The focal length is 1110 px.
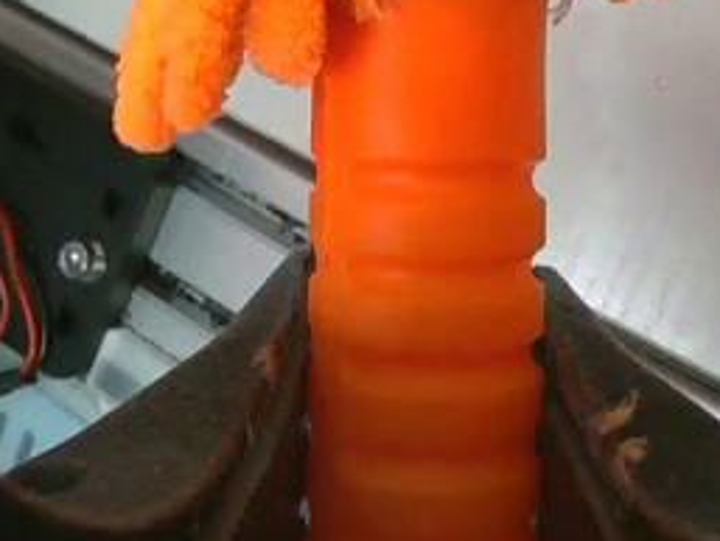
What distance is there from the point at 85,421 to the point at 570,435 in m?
0.239

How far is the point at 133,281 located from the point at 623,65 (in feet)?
0.465

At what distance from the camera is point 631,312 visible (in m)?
0.241

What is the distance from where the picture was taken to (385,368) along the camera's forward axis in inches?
4.30

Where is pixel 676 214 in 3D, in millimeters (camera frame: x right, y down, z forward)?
(68, -12, 235)

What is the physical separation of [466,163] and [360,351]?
0.83 inches

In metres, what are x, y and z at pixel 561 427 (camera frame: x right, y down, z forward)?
(0.017, 0.013, 0.095)

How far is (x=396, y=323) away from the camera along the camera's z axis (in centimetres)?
10.9

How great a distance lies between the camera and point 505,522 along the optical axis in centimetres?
11.0

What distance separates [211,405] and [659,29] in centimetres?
17.1

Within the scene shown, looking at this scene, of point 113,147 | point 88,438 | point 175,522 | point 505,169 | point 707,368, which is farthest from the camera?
point 113,147

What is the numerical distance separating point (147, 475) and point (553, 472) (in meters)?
0.036

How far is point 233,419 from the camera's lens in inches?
3.63

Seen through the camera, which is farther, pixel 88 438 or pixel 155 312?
pixel 155 312

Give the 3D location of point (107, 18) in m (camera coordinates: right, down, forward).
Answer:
(-0.069, -0.069, 0.305)

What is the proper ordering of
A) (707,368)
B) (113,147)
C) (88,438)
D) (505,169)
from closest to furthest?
(88,438)
(505,169)
(707,368)
(113,147)

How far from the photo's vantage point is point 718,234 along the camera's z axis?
0.231 meters

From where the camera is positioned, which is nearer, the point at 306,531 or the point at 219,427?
the point at 219,427

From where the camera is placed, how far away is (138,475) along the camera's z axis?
0.259 ft

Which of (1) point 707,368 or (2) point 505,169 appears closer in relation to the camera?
(2) point 505,169

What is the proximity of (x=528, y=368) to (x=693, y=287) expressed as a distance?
0.133 meters

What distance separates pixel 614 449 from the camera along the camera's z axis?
0.276ft

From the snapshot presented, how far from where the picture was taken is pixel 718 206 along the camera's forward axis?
0.230 meters
